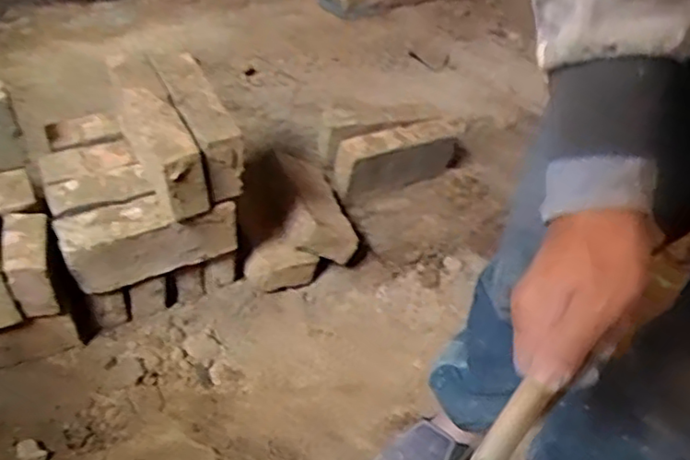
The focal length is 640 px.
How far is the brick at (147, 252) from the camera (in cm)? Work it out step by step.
Edge pixels: (64, 260), (235, 214)
Actual size ≈ 25.3 cm
Size in the image = √((235 − 64)² + (260 − 214)²) = 177 px
Depth = focal length × actual size ÷ size in the image = 640 × 25.3 ÷ 177 = 91.5 cm
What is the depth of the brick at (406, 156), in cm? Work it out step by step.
Edge pixels: (332, 170), (464, 131)
Actual size ≈ 27.0 cm
Size in the image = √((464 − 332)² + (170 − 131)²) = 138 px
Depth = focal length × actual size ÷ size in the image = 640 × 27.0 ÷ 138 = 125.2 cm
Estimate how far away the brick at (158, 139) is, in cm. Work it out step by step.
Edge pixels: (115, 55), (202, 214)
Actual size ≈ 24.6 cm
Size in the image = √((202 − 115)² + (214 − 55)²) = 181 px
Depth = focal length × actual size ÷ size in the image = 640 × 24.6 ÷ 181 = 87.0 cm
